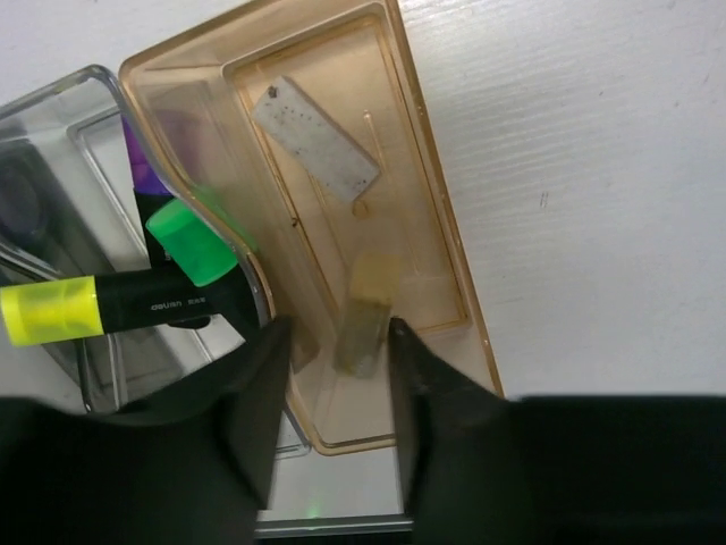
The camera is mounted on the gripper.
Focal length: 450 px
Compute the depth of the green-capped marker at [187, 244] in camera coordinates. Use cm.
17.2 cm

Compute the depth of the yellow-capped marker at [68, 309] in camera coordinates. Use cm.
17.7 cm

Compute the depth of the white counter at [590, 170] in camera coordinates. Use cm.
18.4 cm

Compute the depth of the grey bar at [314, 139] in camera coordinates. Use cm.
19.0 cm

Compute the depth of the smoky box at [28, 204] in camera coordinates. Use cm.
21.0 cm

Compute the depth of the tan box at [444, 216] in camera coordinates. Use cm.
20.0 cm

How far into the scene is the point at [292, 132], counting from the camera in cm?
18.9 cm

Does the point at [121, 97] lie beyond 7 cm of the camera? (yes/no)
yes

